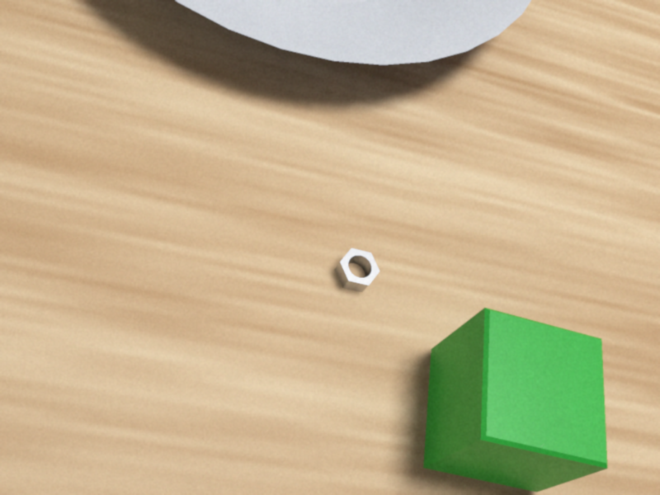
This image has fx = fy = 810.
[request] Which of these two is further from the camera: the nut @ (364, 263), the cube @ (516, 403)?
[reply] nut
[request] From where this photo was taken, how far away is the point at (433, 240)? Use cm. Just the number.
[reply] 23.2
[request] Range to the point at (541, 374)? Use cm. Just the number.
[reply] 18.6
[request] Which is closer to where the photo was taken from, the point at (468, 384) or the point at (646, 99)?
[reply] point at (468, 384)
[request] So how far away from us is the point at (150, 252) in this picture? Use cm. Just the number.
[reply] 20.2
[request] Depth check: is the point at (34, 487) in front of the point at (531, 11) from the camera's point of view? True or false?
[reply] True.
[request] Length of the straight line joining the nut @ (364, 263) and the point at (468, 384)? Use cm. Just the number.
[reply] 4.7
